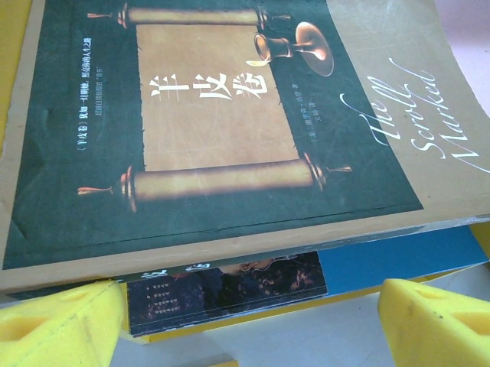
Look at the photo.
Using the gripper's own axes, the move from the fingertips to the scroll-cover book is 11 millimeters left, 42 millimeters up and 48 millimeters forward.
